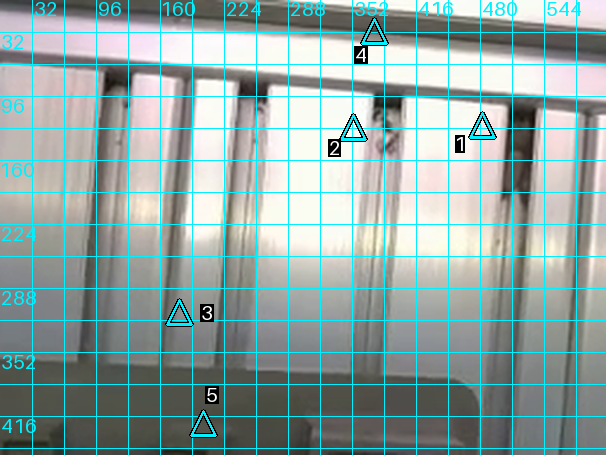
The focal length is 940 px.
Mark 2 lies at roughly 281 mm from the camera.
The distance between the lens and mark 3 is 275 mm.
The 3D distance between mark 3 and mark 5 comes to 34 mm.
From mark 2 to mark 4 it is 33 mm.
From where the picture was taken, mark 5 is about 261 mm away.
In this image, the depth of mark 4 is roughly 293 mm.
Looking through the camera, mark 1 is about 280 mm away.
